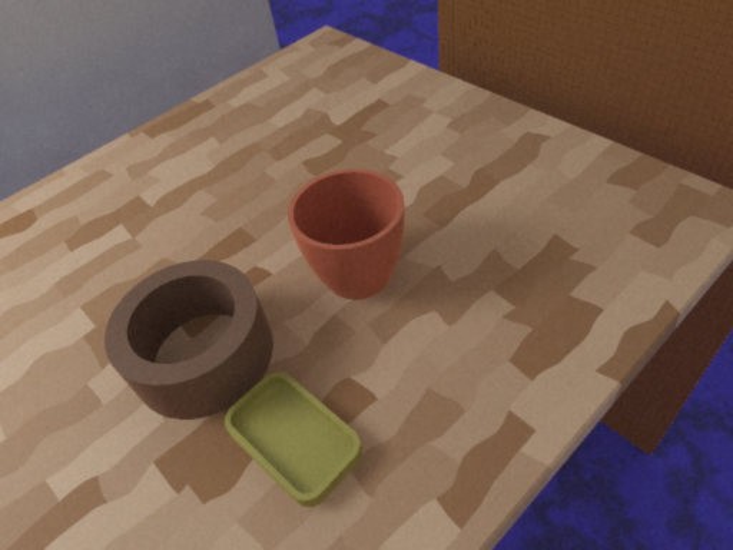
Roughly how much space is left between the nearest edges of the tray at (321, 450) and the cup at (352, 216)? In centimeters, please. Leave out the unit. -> 7.5
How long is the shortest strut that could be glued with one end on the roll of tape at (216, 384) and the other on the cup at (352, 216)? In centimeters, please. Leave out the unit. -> 4.2
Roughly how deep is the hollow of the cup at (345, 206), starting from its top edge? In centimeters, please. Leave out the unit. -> 7.3
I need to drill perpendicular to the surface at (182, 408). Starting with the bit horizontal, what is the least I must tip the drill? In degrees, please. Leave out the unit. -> 0
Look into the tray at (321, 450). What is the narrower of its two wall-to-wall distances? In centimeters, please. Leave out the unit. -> 4.6
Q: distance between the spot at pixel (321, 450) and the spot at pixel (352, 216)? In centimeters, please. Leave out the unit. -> 18.8
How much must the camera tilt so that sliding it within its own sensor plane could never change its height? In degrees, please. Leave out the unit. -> 41
